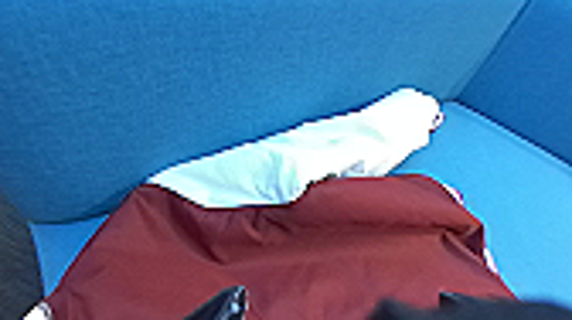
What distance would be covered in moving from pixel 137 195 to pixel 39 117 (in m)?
0.15

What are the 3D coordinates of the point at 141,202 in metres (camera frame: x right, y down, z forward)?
(-0.178, 0.043, 0.386)

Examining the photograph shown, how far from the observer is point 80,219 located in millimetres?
399

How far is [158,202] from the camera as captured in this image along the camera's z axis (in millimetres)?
387

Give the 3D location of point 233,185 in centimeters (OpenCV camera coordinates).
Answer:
(-6.5, 2.3, 41.0)

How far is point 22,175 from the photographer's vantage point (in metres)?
0.31

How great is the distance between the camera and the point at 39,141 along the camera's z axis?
289 millimetres

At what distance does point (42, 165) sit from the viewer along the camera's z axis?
0.31 metres

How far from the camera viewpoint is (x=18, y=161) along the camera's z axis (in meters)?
0.29

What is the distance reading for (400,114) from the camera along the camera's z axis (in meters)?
0.59

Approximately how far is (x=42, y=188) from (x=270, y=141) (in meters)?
0.29

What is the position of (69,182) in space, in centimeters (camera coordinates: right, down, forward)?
(-23.9, 1.5, 34.2)

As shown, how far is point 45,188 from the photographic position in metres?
0.33

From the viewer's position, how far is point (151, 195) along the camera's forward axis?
387 millimetres

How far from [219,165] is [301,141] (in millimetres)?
132
